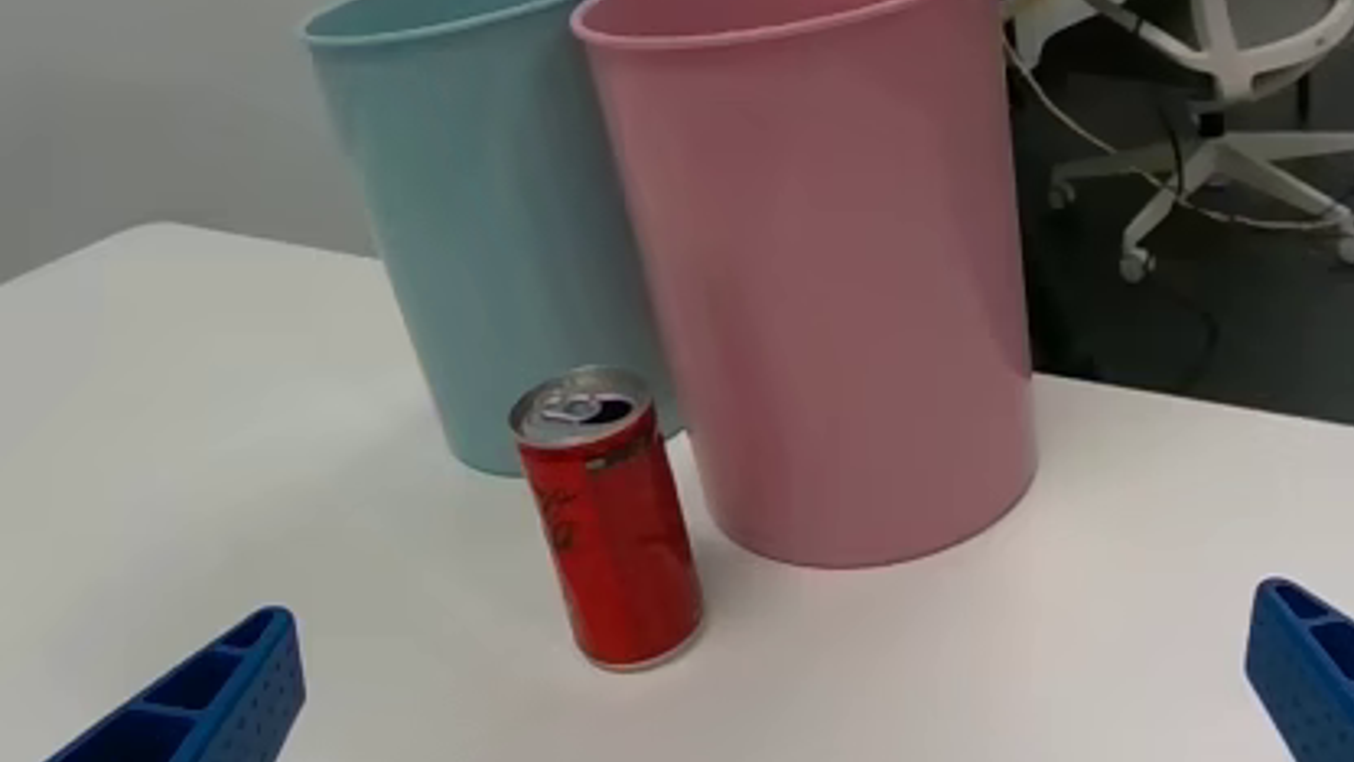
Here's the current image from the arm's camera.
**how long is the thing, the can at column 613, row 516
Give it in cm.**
Somewhere around 11.1 cm.

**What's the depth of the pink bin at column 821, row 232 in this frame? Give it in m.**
The pink bin at column 821, row 232 sits about 0.445 m away.

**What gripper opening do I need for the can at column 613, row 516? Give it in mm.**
Probably around 49 mm.

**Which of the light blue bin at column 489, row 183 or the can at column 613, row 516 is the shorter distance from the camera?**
Going with the can.

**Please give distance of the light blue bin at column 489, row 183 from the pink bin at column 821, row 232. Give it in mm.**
They're about 174 mm apart.

